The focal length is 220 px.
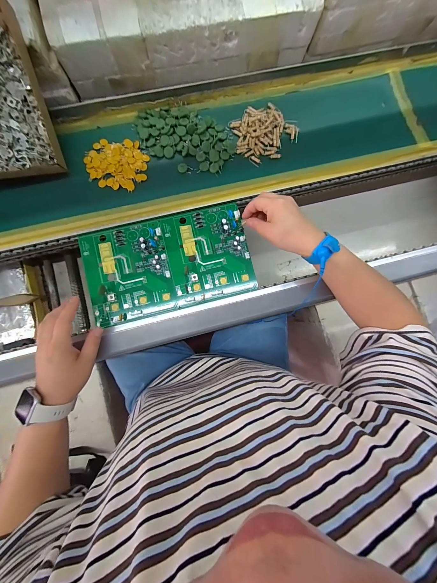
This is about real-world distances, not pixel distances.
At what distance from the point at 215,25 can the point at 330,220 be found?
1.368ft

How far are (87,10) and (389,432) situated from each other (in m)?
0.688

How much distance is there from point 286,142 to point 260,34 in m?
0.188

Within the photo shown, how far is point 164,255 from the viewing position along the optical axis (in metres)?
0.381

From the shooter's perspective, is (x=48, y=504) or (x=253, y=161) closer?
(x=48, y=504)

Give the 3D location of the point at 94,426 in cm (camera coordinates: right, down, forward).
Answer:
(-31.3, 34.0, 56.0)

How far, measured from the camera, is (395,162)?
16.05 inches

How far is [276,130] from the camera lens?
1.294ft

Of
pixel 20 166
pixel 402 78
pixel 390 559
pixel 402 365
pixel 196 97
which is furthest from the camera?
pixel 402 78

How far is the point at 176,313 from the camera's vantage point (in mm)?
370

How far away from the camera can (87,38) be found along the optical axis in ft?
1.145

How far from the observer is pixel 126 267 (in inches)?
14.82

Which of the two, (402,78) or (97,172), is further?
(402,78)

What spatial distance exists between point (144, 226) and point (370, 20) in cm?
57.6

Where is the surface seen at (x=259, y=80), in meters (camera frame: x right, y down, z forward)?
(0.075, -0.383, 0.402)

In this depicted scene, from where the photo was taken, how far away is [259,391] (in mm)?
283

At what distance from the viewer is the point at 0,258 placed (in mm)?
377

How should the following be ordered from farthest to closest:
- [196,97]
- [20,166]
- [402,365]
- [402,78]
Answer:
[402,78] → [196,97] → [20,166] → [402,365]

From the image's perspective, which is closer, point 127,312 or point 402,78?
point 127,312

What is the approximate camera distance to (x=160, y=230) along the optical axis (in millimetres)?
384

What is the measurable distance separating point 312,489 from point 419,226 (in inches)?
24.25

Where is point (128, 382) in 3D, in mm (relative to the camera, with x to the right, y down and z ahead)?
(-202, 205, 499)

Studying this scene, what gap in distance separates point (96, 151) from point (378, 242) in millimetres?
628
